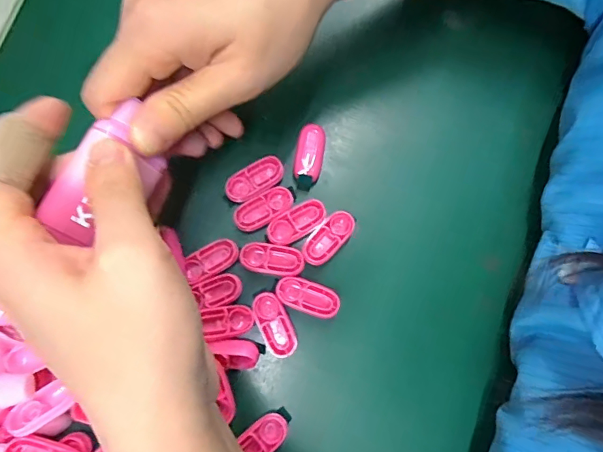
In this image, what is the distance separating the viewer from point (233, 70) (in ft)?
0.58

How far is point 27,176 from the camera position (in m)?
0.16

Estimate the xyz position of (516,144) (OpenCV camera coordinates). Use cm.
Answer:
(12.7, -4.8, 26.3)

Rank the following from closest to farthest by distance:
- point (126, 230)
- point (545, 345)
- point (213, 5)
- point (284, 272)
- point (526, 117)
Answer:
1. point (126, 230)
2. point (213, 5)
3. point (545, 345)
4. point (284, 272)
5. point (526, 117)

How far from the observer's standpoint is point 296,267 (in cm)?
23.8

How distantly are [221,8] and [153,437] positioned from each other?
0.15 m

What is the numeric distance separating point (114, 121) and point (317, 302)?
0.426ft

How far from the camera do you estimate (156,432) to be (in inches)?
5.29

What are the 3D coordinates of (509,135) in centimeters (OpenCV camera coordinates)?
(12.4, -5.4, 26.5)

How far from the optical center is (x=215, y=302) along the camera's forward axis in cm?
22.9

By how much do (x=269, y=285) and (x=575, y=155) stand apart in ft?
0.55

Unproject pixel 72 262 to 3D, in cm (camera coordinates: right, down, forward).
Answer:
(-7.5, 1.2, 14.5)

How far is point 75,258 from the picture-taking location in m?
0.15

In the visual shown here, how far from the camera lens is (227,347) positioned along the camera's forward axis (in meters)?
0.22

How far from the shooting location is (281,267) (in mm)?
237

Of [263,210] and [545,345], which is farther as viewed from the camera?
[263,210]

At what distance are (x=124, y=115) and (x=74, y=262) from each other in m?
0.07

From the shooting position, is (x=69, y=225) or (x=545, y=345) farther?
(x=545, y=345)

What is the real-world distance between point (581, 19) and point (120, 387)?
0.956ft

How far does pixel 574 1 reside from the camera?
236 millimetres

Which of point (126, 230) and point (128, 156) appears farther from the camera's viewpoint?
point (128, 156)

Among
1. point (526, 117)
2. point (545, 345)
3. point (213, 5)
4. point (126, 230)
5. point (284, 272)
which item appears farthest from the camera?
point (526, 117)
